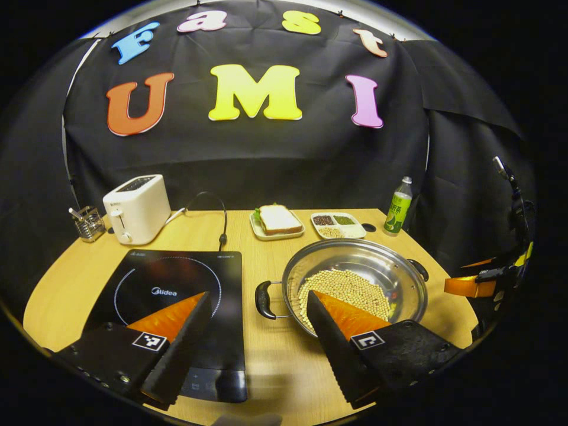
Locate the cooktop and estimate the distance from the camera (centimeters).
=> 170,296, 22.3 centimeters
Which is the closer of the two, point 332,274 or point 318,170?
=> point 332,274
